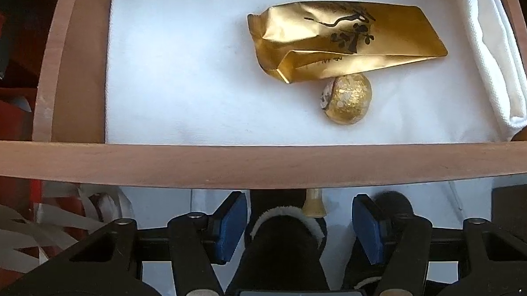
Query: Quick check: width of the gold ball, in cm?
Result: 3.4 centimeters
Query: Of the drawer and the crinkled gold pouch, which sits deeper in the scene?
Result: the crinkled gold pouch
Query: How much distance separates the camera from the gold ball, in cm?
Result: 21.5 centimeters
